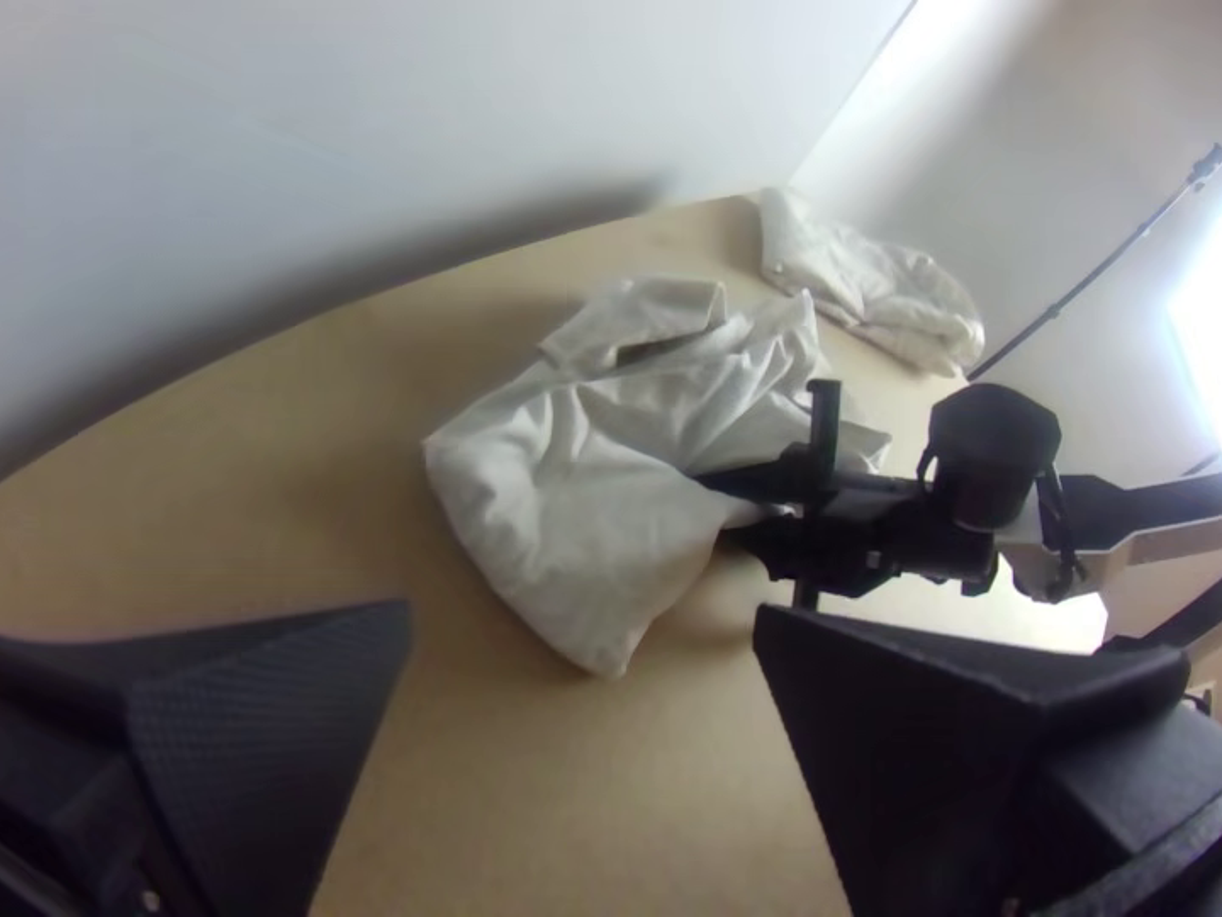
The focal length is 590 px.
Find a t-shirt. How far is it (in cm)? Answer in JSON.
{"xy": [589, 476], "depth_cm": 35.6}
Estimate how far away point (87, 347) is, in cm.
33.9
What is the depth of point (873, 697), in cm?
6.8
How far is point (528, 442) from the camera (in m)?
0.35
